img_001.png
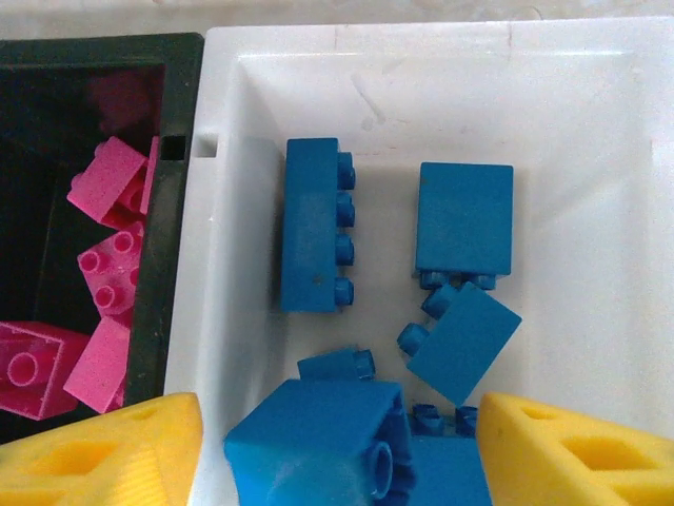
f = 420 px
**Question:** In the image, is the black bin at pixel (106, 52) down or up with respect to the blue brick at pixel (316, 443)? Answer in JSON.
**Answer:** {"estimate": "up"}

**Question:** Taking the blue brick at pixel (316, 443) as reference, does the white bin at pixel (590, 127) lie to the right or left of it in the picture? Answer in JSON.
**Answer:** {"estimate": "right"}

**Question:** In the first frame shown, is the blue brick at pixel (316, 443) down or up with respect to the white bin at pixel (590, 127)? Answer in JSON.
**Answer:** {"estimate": "down"}

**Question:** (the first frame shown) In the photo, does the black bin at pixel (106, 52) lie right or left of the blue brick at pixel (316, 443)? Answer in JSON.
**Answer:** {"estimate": "left"}

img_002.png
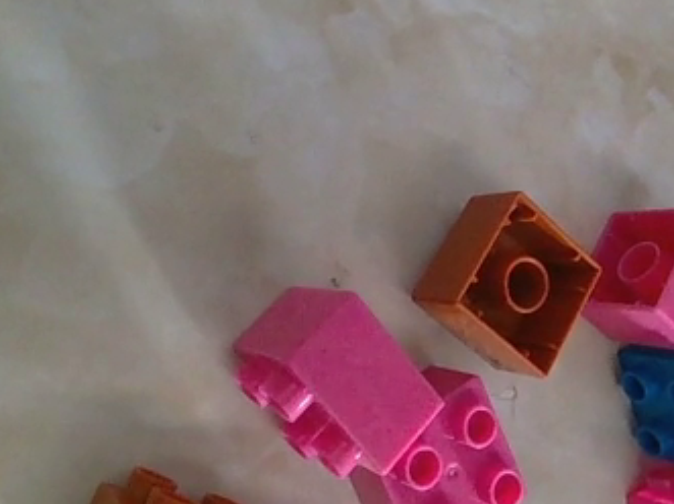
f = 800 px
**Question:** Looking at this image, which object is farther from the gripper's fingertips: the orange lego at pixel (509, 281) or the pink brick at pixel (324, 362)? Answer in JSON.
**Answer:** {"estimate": "orange lego"}

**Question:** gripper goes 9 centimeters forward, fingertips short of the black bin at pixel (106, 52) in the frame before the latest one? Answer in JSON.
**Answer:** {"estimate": false}

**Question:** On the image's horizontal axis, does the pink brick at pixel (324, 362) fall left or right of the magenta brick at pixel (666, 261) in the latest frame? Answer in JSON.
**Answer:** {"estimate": "left"}

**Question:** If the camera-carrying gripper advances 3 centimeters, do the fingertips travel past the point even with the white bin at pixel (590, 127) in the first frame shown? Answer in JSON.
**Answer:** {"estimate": false}

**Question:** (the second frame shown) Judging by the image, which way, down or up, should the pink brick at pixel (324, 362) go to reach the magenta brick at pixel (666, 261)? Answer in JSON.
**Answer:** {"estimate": "up"}

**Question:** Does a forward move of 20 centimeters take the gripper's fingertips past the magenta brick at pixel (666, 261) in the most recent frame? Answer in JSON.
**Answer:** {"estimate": true}

